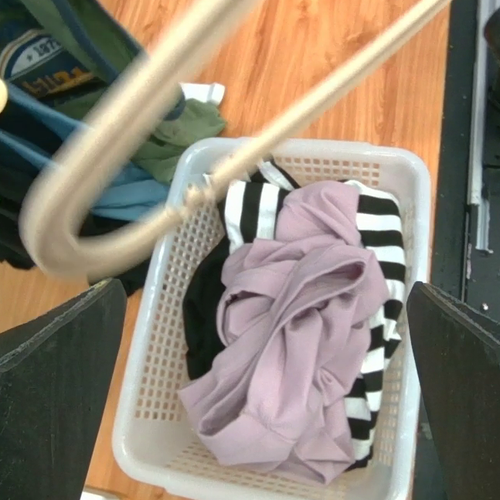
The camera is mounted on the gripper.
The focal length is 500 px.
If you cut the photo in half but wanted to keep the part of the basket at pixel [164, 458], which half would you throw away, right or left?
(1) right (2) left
1
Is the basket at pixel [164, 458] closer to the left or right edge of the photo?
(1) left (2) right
1
